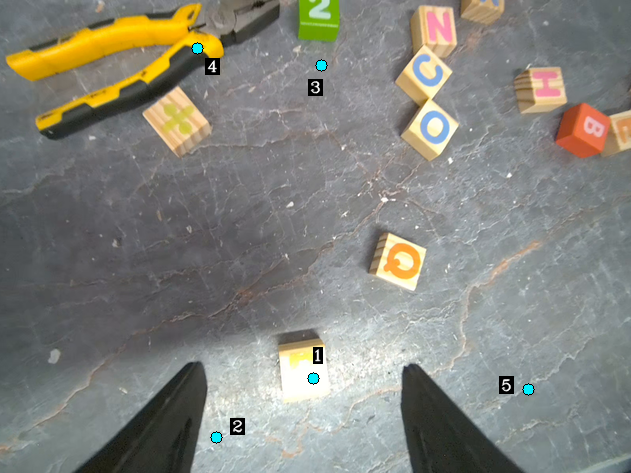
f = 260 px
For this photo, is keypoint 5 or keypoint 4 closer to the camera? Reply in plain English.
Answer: Closer: keypoint 4
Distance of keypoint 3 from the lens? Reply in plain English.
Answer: Somewhere near 202 mm.
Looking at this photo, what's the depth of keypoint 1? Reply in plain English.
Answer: That's 169 mm.
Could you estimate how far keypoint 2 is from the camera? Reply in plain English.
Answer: It's 169 mm away.
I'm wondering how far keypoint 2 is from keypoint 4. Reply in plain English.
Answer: About 238 mm apart.
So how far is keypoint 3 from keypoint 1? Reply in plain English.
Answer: 210 mm
